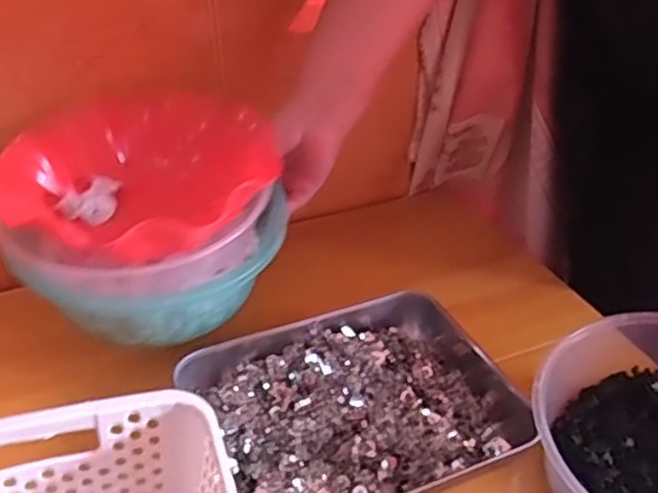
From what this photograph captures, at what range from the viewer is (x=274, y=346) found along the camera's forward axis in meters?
0.598

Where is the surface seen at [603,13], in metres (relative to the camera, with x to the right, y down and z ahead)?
(0.257, -0.218, 0.646)

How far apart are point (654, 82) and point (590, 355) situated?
0.259 m

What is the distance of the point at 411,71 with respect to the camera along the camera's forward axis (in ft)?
2.609

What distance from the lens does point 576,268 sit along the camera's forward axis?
2.618 feet

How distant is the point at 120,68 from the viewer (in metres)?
0.669

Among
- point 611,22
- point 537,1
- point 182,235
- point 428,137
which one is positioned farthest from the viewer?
point 428,137

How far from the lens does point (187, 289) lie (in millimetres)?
571

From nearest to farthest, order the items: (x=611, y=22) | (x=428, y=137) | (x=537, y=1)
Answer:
(x=611, y=22)
(x=537, y=1)
(x=428, y=137)

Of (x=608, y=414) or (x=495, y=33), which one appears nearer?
(x=608, y=414)

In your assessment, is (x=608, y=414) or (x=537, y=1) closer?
(x=608, y=414)

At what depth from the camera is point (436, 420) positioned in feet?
1.786

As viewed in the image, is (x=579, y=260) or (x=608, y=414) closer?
(x=608, y=414)

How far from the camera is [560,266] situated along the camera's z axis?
32.17 inches

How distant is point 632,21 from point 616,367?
0.308 m

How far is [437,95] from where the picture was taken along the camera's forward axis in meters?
0.804

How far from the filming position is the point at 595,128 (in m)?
0.715

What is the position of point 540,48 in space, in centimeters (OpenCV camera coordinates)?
(22.7, -21.3, 74.0)

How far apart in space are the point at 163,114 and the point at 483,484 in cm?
44.8

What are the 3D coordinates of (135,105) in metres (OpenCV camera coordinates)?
(-0.183, -0.133, 0.647)

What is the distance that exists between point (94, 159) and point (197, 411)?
31.9cm

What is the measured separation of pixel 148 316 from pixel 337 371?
0.540 ft

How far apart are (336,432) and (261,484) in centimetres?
7.2
